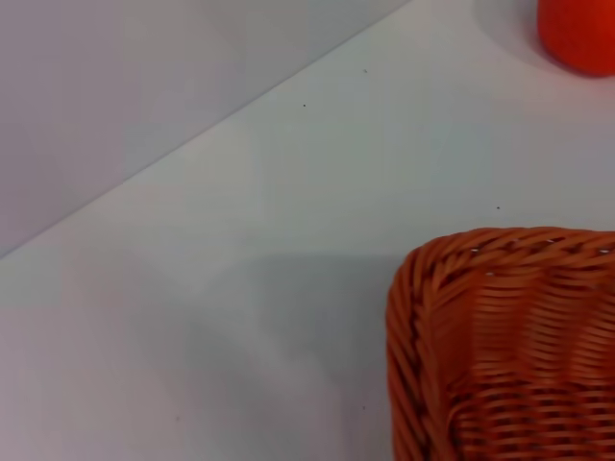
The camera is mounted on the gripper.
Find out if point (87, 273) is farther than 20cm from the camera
Yes
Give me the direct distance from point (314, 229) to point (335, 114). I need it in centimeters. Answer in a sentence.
They're about 8.7cm apart.
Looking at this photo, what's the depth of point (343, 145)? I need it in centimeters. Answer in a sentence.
It's roughly 35.9cm from the lens.
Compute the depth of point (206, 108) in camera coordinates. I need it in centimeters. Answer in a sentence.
I'd say 34.0cm.
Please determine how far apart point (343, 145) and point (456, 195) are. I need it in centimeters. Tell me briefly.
Just about 7.4cm.
